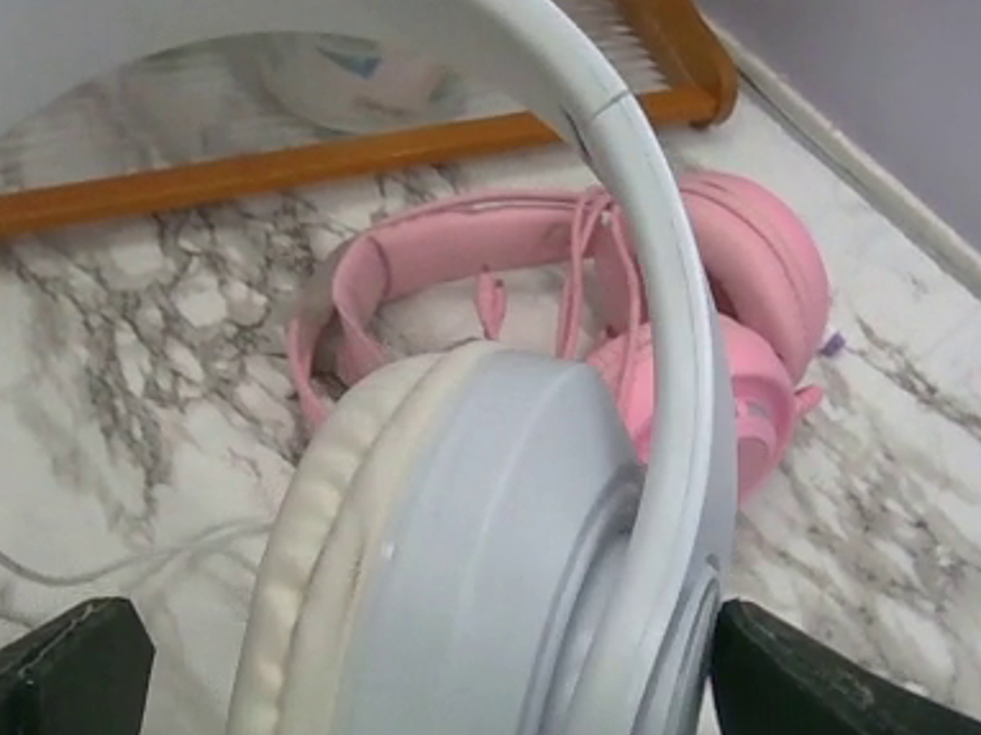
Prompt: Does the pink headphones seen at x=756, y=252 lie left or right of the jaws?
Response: Right, judging by the image.

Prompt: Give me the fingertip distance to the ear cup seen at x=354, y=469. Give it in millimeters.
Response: It's 42 mm.

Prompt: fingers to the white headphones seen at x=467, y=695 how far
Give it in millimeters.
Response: I'd put it at 46 mm.

